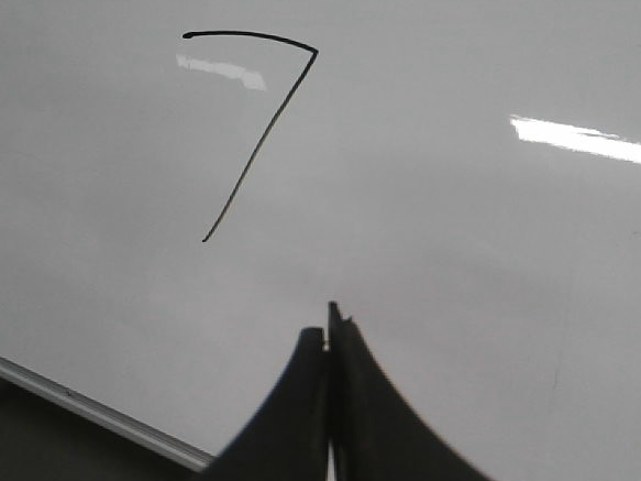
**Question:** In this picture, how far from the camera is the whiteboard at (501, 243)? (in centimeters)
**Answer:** 33.0 centimeters, roughly.

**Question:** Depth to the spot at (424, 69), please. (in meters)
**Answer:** Its depth is about 0.342 meters.

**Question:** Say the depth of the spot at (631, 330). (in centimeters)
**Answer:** That's 30.7 centimeters.

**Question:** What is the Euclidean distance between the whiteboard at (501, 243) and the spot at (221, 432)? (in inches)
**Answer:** Somewhere around 9.6 inches.

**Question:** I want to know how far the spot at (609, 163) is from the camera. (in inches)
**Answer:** Somewhere near 12.1 inches.

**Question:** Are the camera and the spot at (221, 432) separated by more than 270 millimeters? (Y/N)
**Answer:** Y

